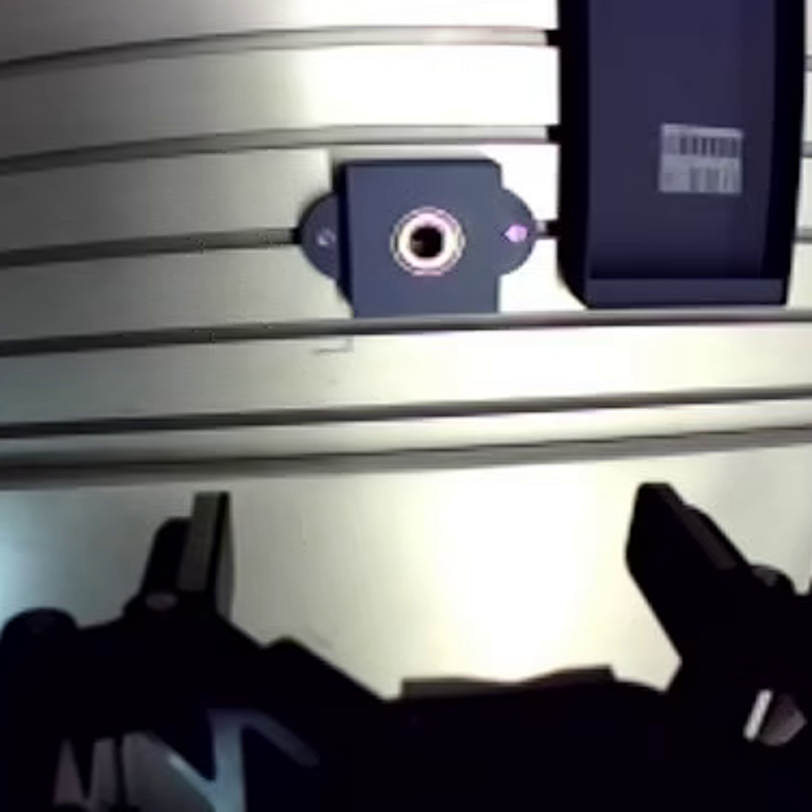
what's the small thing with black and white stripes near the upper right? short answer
a white barcode label
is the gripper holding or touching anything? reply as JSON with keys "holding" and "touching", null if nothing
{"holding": null, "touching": null}
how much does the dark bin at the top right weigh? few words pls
can't tell from a photo
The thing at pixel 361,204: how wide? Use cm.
7.7
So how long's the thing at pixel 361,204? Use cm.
12.5
